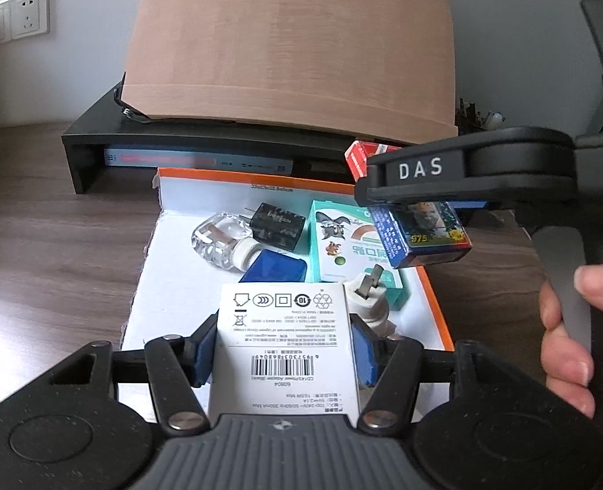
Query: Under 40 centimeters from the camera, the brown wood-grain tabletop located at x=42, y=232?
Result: yes
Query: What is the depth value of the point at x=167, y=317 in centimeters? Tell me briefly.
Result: Approximately 23 centimeters.
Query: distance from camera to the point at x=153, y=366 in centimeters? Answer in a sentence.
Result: It's 8 centimeters away.
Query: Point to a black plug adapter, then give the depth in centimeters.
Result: x=275, y=225, 29 centimeters
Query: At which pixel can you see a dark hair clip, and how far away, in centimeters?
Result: I don't see any dark hair clip in this image.
